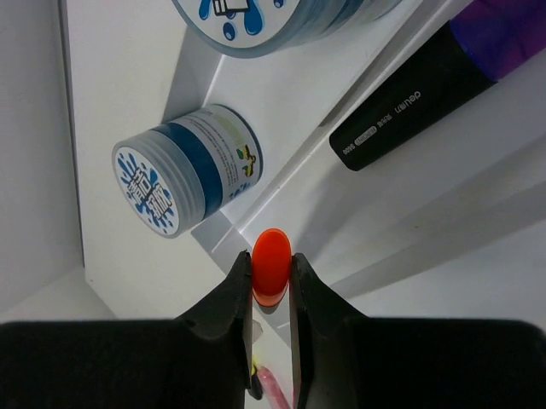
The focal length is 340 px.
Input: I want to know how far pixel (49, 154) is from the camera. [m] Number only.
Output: 0.529
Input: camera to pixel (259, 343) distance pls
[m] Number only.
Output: 0.391
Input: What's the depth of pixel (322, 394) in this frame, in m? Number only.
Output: 0.061
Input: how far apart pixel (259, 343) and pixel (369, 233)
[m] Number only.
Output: 0.252
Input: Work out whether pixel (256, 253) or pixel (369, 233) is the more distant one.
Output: pixel (369, 233)
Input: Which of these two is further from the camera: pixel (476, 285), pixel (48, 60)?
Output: pixel (48, 60)
